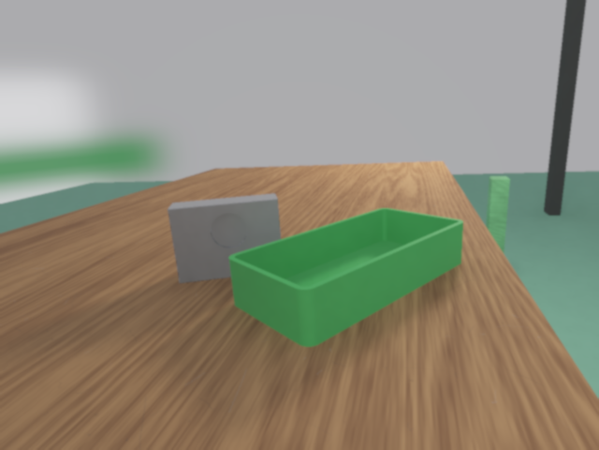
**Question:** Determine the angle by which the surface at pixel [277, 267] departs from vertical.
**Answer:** Approximately 0 deg

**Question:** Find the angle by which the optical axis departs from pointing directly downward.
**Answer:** Approximately 74 deg

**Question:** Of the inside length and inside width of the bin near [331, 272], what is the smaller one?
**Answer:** Approximately 0.08 m

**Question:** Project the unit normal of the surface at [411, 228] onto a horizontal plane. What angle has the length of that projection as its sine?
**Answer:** Approximately 90 deg

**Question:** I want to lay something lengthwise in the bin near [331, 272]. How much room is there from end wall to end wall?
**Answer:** Approximately 0.18 m

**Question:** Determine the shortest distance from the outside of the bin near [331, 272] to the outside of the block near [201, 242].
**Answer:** Approximately 0.02 m

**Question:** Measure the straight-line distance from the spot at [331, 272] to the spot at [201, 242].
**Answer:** Approximately 0.12 m

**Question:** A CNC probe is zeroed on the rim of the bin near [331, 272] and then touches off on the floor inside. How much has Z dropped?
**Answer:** Approximately 0.03 m

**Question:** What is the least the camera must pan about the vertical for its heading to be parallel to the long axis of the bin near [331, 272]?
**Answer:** Approximately 50 deg

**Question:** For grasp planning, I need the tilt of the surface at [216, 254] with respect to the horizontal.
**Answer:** Approximately 90 deg

